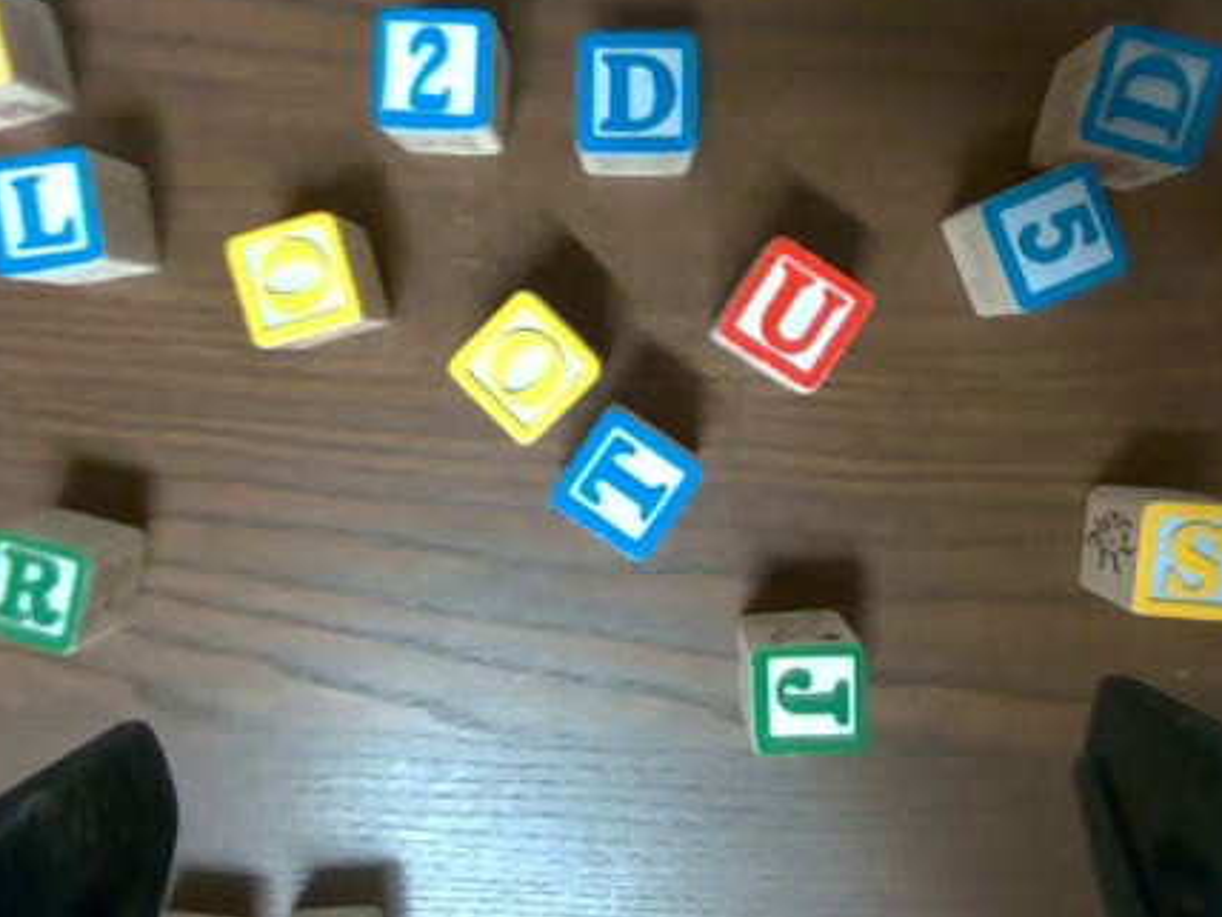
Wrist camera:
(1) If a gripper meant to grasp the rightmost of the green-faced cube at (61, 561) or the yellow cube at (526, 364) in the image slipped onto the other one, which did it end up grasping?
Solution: The green-faced cube.
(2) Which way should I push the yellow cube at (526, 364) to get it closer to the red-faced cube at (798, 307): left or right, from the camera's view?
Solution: Right.
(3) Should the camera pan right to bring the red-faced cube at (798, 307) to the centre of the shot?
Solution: Yes.
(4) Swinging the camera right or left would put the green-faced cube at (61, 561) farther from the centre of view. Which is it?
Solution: Right.
